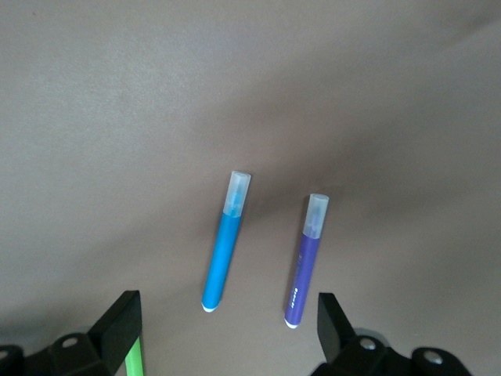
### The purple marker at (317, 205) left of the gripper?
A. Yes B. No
B

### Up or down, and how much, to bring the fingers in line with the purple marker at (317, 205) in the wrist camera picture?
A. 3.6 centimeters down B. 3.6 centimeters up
B

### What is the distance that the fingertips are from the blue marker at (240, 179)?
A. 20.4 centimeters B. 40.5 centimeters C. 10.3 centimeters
C

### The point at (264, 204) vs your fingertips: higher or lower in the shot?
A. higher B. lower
A

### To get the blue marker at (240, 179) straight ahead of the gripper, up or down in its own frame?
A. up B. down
A

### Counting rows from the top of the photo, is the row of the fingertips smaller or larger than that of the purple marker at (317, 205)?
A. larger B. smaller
A

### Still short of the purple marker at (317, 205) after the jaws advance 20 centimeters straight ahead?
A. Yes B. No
B

